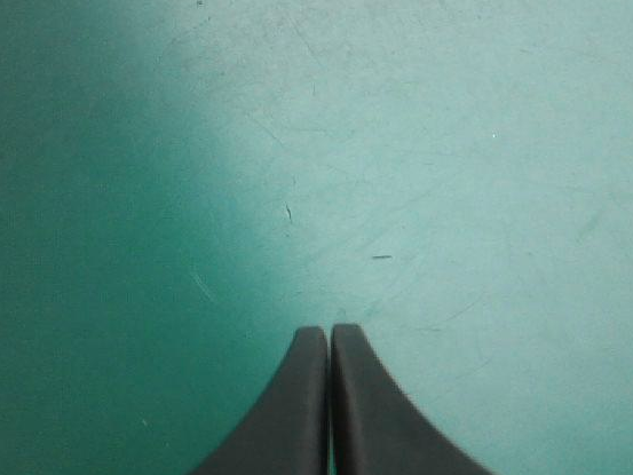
Input: Depth reading at the spot at (403,85)? Tell me briefly.
Output: Roughly 0.294 meters.
Input: Estimate the distance from the camera to the spot at (37,17). Tell me briefly.
Output: Approximately 0.326 meters.
Input: Find the depth of the spot at (421,200). Tell me briefly.
Output: Roughly 0.274 meters.
Input: Give the depth of the spot at (168,88) relative to the camera. Tell me briefly.
Output: Approximately 0.305 meters.
Input: So how far away from us is the spot at (409,165) in this picture? Answer in a sentence.
Output: It's about 0.280 meters away.
